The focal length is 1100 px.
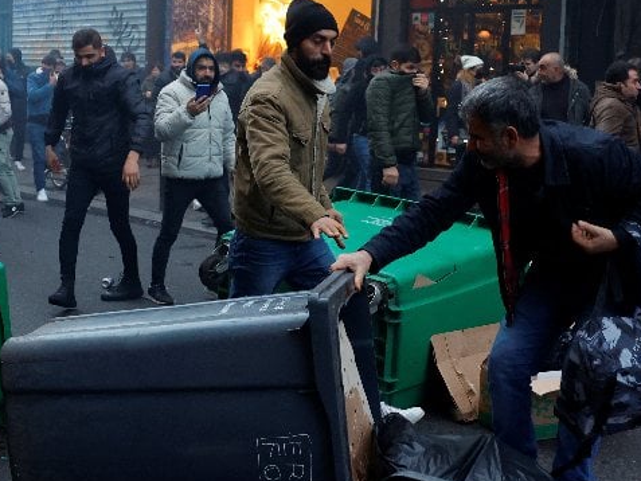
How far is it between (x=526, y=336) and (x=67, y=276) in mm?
4473

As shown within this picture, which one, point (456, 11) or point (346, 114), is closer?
point (346, 114)

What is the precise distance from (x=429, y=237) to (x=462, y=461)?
83 cm

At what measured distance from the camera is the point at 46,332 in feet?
11.2

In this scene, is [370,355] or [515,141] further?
[370,355]

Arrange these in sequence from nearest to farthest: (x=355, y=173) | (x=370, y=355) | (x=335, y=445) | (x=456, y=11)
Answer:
(x=335, y=445) < (x=370, y=355) < (x=355, y=173) < (x=456, y=11)

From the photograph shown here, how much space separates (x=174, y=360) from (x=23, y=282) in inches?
213

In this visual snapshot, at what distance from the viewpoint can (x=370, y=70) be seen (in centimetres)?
1130

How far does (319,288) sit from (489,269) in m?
2.18

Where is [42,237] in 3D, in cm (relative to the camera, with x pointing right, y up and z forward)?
(-267, 4, 1055)

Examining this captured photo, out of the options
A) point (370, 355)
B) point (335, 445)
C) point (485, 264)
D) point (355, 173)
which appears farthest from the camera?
point (355, 173)

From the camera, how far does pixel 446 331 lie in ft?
16.5

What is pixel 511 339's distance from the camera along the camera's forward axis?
3774 mm

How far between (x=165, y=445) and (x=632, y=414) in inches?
55.8

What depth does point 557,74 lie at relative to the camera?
386 inches

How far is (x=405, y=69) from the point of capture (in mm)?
9816

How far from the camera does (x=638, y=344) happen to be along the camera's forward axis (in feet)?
11.2

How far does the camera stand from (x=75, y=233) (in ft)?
24.7

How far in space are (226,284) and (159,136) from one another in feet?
6.60

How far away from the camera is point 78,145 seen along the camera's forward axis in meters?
7.56

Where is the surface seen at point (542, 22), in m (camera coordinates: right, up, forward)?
(2.77, 2.73, 13.61)

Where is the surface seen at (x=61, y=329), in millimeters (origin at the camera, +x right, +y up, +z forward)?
(-799, -274, 3401)

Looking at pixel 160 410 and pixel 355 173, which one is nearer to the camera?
pixel 160 410
